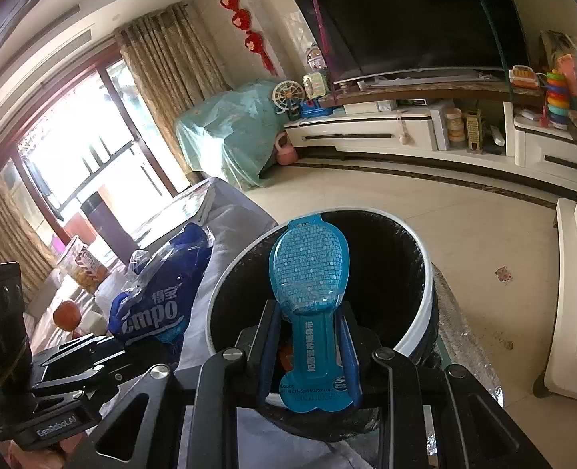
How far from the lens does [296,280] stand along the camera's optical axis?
12.4 centimetres

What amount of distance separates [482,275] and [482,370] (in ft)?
1.350

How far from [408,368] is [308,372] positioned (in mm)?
51

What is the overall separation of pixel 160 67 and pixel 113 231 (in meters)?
2.319

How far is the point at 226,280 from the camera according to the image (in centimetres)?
25.3

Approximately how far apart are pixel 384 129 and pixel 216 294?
123.5 centimetres

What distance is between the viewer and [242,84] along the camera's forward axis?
2.219m

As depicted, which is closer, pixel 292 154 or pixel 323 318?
pixel 323 318

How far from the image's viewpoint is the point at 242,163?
1718 mm

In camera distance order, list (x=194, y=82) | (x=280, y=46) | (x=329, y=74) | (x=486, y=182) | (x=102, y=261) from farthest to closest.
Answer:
(x=194, y=82) > (x=280, y=46) > (x=329, y=74) > (x=486, y=182) > (x=102, y=261)

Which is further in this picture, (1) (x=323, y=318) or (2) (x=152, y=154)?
(2) (x=152, y=154)

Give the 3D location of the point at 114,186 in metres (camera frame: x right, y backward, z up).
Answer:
(-2.624, -2.981, 0.737)

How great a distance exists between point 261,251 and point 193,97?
257.2cm

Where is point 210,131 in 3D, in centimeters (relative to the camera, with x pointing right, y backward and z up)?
(-61.8, -175.7, 80.9)

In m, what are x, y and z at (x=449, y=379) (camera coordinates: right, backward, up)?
(0.052, -0.058, -0.047)

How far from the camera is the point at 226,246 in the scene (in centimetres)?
35.1

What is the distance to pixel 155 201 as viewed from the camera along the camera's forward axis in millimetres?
3420

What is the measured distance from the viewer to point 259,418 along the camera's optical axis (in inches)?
6.44

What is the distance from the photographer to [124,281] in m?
0.365

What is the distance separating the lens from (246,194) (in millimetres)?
1801

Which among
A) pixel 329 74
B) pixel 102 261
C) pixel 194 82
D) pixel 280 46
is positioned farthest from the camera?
pixel 194 82

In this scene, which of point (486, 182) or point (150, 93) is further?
point (150, 93)

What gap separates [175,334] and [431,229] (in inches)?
36.29
